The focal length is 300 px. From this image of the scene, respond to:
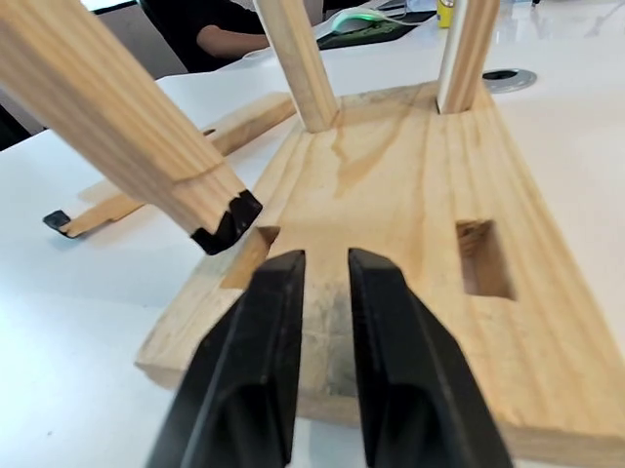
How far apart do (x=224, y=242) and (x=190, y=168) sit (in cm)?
3.4

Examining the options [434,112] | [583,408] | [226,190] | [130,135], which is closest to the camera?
[583,408]

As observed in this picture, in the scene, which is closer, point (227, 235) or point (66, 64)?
point (66, 64)

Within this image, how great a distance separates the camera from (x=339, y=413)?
0.093 meters

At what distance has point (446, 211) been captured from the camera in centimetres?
13.0

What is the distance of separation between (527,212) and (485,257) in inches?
1.00

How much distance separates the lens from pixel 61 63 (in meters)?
0.078

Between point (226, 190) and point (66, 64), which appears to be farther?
point (226, 190)

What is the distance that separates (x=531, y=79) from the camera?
24.9 cm

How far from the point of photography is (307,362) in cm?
9.3

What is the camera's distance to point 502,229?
0.382 feet

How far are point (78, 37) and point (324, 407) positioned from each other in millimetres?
128

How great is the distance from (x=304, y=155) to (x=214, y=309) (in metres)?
0.122

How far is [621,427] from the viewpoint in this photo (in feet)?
0.220

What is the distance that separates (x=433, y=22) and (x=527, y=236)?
0.617m

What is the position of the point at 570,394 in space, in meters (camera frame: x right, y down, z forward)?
(0.064, 0.037, 0.074)

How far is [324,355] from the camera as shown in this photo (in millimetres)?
93

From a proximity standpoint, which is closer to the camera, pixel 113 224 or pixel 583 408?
pixel 583 408

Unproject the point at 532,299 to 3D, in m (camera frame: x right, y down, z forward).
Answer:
(0.069, 0.016, 0.094)

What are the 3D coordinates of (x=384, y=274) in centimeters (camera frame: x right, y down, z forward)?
(1.8, 0.7, 7.8)

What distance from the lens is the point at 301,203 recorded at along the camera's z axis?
0.157m

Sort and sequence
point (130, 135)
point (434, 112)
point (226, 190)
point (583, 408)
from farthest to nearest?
1. point (434, 112)
2. point (226, 190)
3. point (130, 135)
4. point (583, 408)

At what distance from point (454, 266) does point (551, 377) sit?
0.043m
